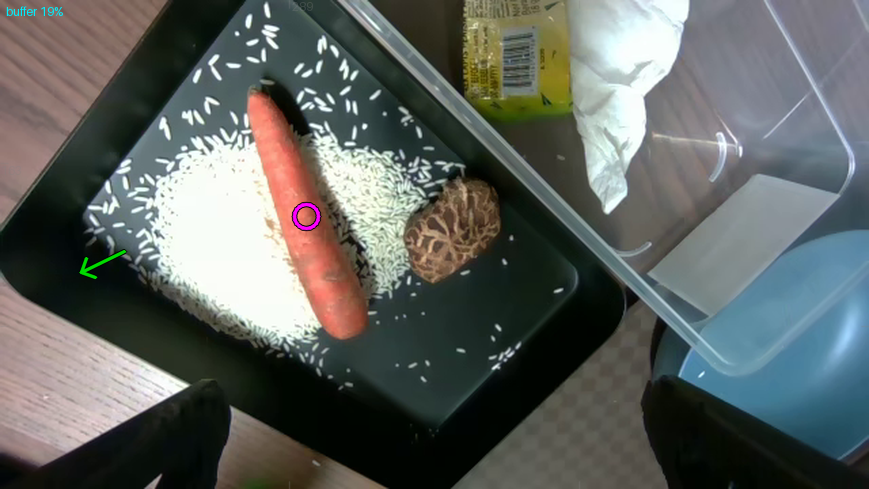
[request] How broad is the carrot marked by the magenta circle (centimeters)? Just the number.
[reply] 2.4
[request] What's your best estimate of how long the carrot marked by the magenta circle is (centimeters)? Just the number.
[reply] 13.4
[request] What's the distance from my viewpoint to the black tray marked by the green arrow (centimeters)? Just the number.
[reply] 22.7
